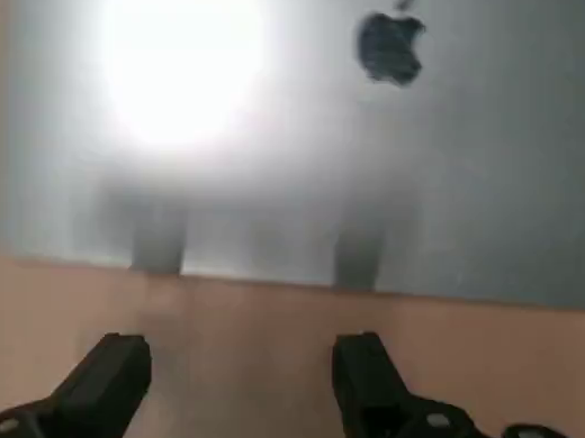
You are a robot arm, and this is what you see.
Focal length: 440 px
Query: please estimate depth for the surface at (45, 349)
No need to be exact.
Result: 178 mm
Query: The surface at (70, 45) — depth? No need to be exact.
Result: 165 mm
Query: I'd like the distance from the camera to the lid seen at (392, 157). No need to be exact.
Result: 189 mm
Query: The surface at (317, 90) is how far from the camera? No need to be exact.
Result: 180 mm
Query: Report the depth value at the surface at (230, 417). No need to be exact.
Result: 192 mm
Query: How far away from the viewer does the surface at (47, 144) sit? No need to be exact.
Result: 168 mm
